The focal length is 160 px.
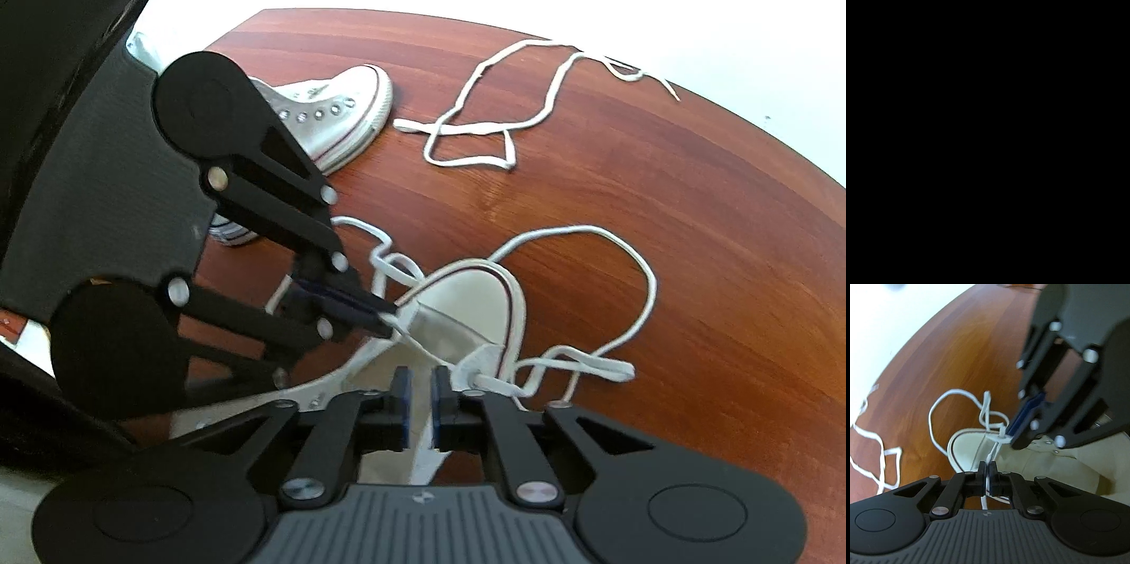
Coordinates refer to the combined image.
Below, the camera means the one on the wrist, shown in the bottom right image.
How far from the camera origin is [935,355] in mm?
419

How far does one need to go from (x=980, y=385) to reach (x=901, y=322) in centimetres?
45.4

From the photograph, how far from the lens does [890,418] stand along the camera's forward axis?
341 millimetres

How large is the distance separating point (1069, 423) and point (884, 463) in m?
0.343

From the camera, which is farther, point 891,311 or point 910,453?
point 891,311

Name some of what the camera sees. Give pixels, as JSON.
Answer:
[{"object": "lace", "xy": [992, 451]}]

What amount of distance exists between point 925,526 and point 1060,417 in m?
0.087

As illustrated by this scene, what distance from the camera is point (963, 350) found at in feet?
1.318

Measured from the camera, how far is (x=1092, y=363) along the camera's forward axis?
0.212ft

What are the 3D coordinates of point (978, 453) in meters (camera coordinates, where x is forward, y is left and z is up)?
(0.214, 0.015, -0.039)

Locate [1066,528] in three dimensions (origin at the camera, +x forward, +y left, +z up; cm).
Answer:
(4.6, -2.8, -3.8)

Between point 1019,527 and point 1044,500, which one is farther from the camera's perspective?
point 1044,500

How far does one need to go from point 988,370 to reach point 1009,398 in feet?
0.303

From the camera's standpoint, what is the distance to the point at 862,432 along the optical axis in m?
0.346

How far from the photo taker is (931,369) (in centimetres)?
39.1

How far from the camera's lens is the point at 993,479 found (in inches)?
4.40

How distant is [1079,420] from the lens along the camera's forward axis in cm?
7.4

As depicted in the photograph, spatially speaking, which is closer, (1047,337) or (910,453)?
(1047,337)
